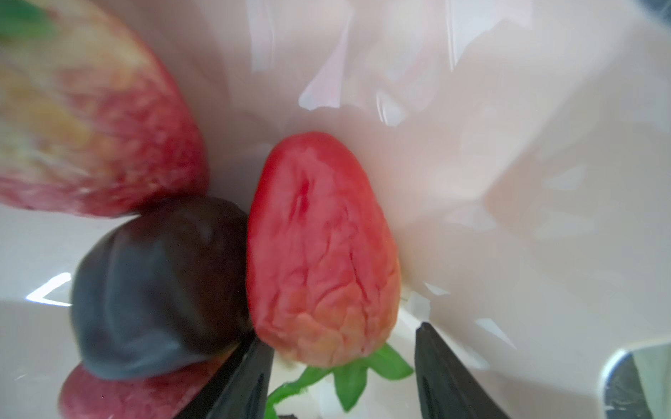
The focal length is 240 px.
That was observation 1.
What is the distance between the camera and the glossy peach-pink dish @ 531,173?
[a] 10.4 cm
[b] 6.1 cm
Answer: b
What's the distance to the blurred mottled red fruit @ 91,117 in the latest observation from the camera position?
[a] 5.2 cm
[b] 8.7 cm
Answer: a
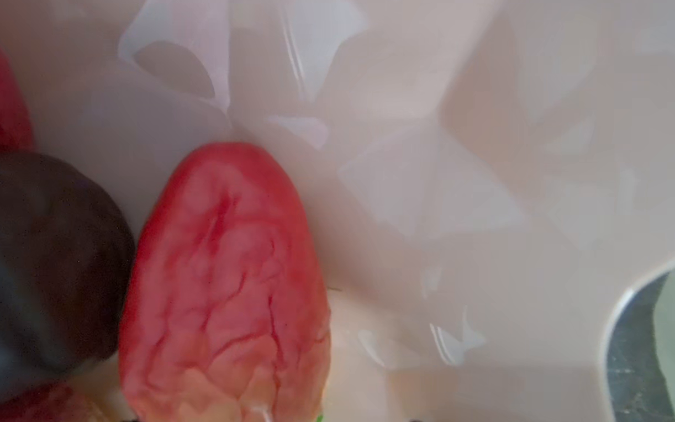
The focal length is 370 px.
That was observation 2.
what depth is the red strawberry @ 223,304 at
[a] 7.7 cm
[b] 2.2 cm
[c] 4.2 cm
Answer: a
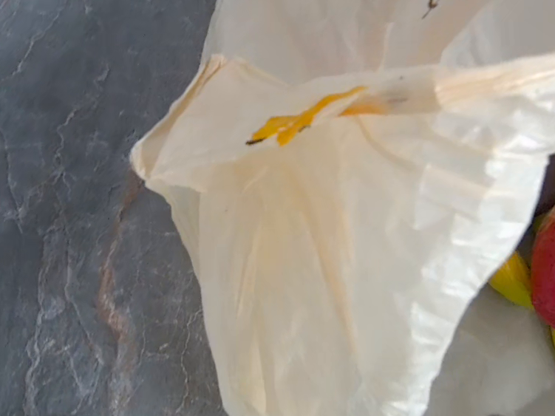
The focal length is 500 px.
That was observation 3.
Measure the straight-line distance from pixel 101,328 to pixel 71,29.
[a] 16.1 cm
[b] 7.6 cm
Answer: a
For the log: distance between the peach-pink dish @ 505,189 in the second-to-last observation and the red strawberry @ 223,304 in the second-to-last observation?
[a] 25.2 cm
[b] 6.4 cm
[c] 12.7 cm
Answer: b
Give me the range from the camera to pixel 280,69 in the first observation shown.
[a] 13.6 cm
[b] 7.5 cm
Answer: b
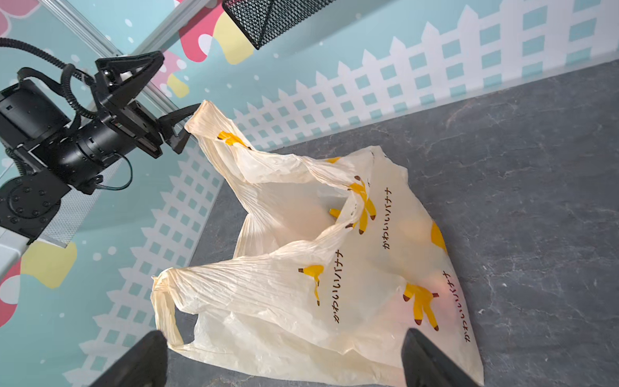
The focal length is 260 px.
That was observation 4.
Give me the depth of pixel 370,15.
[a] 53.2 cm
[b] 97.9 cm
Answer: a
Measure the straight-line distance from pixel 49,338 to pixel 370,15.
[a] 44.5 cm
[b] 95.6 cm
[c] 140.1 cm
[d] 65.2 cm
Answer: b
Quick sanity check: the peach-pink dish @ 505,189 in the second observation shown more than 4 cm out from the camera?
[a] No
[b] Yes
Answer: b
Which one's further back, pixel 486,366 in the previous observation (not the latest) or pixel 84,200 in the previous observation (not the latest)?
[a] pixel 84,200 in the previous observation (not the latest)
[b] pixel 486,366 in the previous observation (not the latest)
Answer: b
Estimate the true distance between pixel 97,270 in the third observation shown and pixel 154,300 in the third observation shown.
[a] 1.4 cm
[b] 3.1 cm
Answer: b
